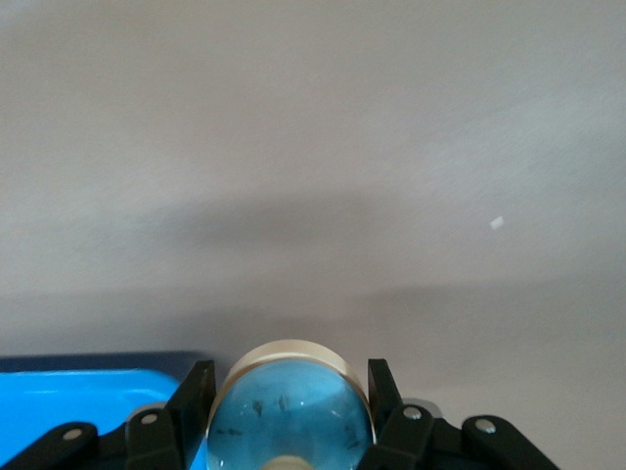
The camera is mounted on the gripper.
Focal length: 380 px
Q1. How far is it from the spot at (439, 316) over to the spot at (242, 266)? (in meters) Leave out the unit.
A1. 0.128

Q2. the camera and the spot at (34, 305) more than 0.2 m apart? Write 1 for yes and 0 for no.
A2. 1

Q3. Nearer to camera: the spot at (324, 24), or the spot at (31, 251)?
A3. spot at (324, 24)

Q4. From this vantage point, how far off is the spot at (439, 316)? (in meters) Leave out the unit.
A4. 0.232

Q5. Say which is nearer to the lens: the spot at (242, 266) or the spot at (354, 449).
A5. spot at (354, 449)

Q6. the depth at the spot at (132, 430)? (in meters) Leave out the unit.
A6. 0.105

